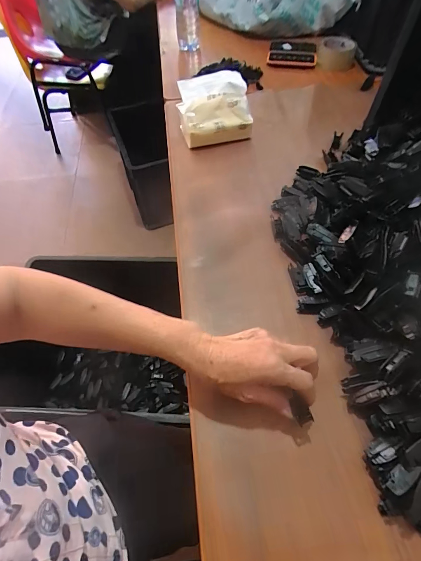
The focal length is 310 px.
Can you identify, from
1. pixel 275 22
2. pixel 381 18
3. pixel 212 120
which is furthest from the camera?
pixel 275 22

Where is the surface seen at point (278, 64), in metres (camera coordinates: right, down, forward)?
(0.195, -0.624, 0.902)

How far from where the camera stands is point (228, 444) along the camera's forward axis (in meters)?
0.345

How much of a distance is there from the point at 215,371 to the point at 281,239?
261 millimetres

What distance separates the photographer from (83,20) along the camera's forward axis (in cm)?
113.1

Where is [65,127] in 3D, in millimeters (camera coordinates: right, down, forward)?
(-763, -804, 1645)

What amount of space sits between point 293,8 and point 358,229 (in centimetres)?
99.9

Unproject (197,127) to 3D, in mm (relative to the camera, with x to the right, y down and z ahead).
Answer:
(-26, -300, 613)

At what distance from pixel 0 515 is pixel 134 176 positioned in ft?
3.645

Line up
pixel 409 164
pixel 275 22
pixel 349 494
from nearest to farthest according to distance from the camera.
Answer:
pixel 349 494, pixel 409 164, pixel 275 22

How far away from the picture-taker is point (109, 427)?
48.2 centimetres

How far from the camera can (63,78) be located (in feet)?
4.869

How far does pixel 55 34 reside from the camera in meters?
1.192

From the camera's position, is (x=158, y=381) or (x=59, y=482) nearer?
(x=59, y=482)

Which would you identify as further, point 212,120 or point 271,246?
point 212,120

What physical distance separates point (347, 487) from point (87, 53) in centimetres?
157.5

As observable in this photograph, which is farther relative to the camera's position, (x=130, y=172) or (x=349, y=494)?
(x=130, y=172)

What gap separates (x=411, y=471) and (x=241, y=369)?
7.38 inches

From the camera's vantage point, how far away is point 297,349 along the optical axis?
12.90 inches

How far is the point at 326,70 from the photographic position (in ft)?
2.817

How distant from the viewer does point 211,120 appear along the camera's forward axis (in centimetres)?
62.7

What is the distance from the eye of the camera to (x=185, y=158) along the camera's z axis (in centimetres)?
63.3

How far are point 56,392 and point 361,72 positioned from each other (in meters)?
1.247
